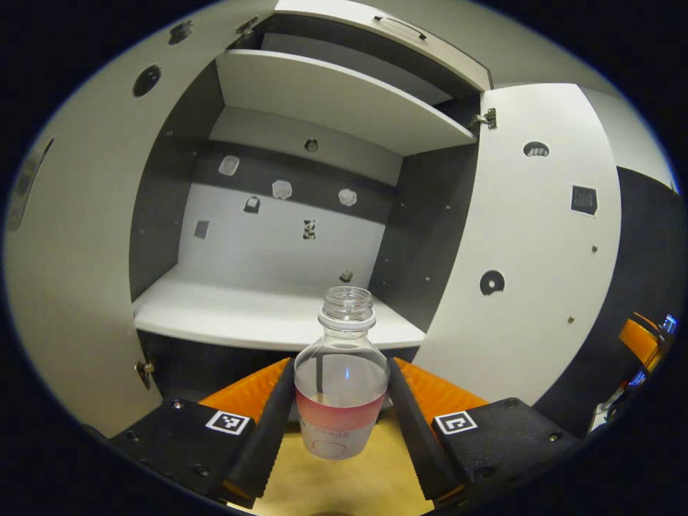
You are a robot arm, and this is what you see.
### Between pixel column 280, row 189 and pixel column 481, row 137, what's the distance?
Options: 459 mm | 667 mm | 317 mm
459 mm

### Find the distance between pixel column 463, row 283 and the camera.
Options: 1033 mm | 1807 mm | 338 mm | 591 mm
338 mm

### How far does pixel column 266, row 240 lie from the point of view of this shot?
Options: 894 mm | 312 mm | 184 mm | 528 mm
528 mm

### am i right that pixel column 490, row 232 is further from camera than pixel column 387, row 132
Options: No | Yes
No

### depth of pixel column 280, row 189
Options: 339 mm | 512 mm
512 mm

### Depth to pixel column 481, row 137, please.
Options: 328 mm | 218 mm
328 mm

